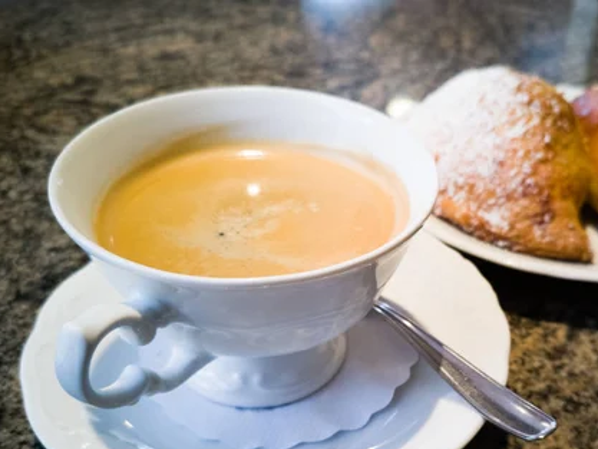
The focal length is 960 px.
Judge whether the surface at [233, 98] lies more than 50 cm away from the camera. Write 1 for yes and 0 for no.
0
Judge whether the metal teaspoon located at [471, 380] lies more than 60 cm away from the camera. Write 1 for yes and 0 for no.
0
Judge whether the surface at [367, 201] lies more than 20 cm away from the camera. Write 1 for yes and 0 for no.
1
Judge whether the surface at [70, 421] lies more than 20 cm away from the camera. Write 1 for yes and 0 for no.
1
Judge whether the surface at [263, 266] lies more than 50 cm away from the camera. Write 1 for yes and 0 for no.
0
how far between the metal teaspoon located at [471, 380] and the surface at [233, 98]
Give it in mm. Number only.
128
